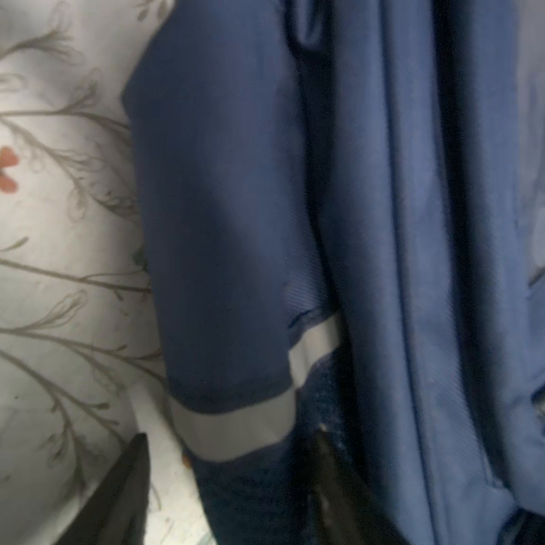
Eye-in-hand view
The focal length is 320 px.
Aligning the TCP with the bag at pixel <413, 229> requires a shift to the right.
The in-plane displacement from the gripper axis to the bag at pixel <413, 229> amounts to 4.9cm right and 5.9cm up.
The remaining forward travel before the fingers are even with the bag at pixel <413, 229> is 1.6cm.
